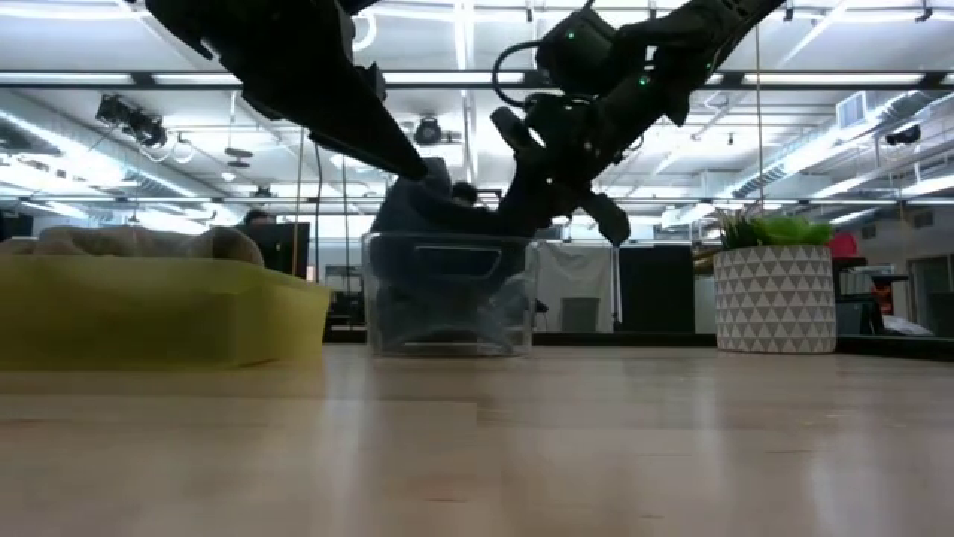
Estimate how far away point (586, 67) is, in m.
0.46
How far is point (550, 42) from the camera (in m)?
0.48
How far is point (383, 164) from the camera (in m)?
0.28
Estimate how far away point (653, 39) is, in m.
0.44
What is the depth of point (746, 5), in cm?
43.5
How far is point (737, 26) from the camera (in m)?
0.42
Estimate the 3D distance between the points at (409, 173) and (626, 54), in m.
0.31
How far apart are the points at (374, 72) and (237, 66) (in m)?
0.07
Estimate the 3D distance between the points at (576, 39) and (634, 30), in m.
0.05
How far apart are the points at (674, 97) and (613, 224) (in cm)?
14.0
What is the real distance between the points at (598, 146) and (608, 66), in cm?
11.2
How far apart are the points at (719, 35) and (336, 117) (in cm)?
36.7
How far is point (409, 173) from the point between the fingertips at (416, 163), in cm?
1.9
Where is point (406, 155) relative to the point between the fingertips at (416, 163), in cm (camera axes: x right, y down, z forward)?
-0.2, 0.1, -2.1
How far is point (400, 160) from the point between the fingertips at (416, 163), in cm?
2.2
